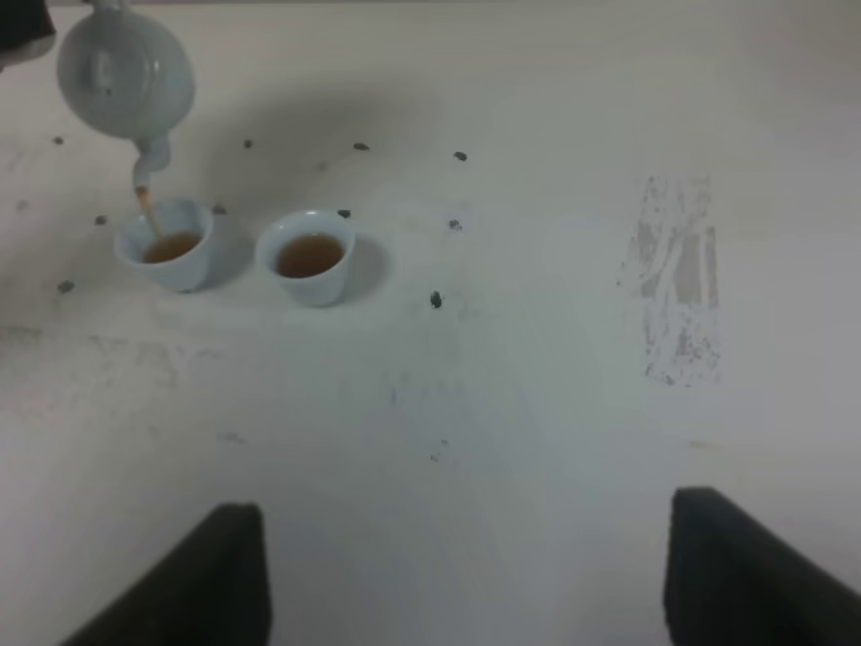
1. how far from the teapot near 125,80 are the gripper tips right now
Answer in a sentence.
The straight-line distance between the gripper tips and the teapot near 125,80 is 382 mm.
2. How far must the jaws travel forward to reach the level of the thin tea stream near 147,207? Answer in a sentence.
To be level with the thin tea stream near 147,207, the gripper must still advance 380 mm.
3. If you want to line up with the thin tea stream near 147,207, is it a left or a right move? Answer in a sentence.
Horizontally, the thin tea stream near 147,207 is offset from the gripper to the left.
